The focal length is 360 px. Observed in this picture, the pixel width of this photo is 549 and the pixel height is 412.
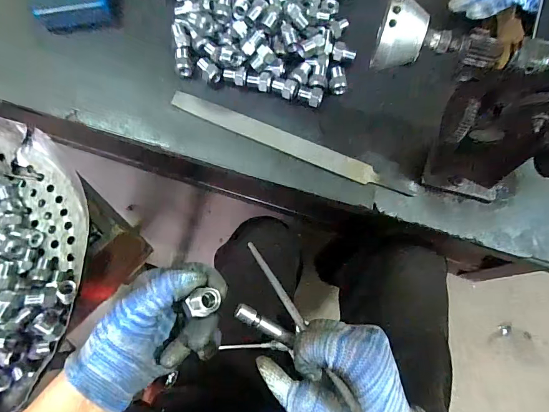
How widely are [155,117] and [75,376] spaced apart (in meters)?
0.293

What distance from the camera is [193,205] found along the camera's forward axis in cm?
97.8

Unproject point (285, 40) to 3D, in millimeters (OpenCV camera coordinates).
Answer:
(13, -197, 423)

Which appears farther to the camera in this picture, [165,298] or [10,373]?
[10,373]

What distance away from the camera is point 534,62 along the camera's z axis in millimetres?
253

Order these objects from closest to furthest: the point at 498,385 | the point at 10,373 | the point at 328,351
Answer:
the point at 328,351 → the point at 10,373 → the point at 498,385

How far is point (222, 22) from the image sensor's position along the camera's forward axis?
1.432ft

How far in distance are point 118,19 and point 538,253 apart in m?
0.593

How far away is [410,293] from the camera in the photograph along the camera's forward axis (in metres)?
0.508

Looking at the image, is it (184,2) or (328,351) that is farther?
(184,2)

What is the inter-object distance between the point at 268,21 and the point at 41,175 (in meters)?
0.350

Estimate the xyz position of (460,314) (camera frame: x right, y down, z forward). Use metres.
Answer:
(0.503, 0.295, 0.962)

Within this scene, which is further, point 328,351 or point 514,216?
point 514,216

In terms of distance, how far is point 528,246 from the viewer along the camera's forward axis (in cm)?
39.5

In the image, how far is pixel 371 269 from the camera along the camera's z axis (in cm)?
80.0

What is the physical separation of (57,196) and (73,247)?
0.071 m

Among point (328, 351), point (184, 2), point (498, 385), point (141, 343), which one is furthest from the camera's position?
point (498, 385)

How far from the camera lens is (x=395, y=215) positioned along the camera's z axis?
1.312ft

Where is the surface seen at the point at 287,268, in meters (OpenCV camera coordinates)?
(0.020, 0.099, 0.561)

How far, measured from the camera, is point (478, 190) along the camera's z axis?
0.402m

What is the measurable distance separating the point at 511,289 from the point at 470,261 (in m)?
0.131

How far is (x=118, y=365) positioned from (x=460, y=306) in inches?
37.47

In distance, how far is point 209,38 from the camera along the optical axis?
439 mm
